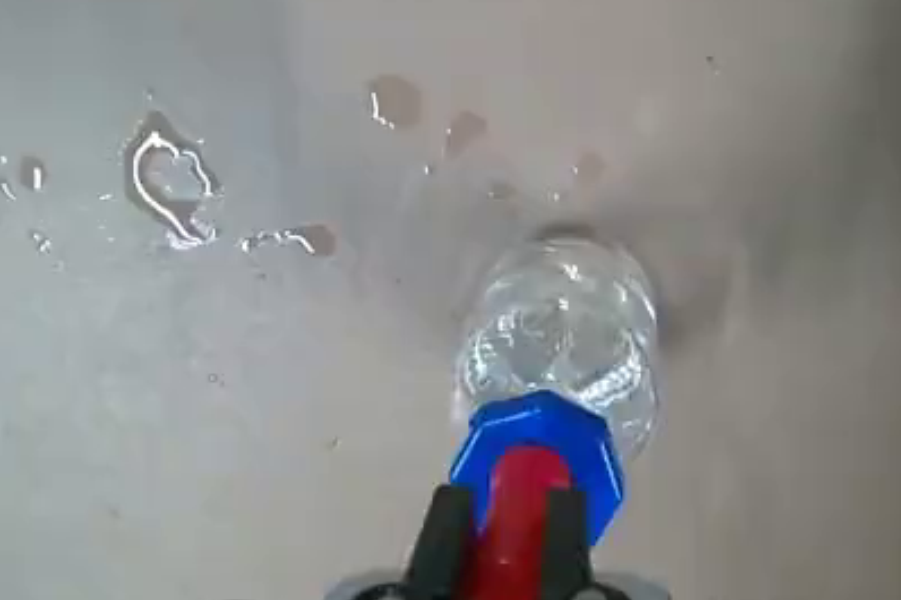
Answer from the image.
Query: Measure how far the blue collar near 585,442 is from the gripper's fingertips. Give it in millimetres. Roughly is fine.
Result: I'd put it at 26 mm.
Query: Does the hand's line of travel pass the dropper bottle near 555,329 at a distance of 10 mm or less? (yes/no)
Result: no
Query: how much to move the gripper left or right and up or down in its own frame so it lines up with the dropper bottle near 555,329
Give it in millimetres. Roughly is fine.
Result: You'd move 7 mm to the right and 21 mm up.
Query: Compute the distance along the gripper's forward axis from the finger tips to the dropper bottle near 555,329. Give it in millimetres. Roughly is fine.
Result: Roughly 67 mm ahead of the tips.
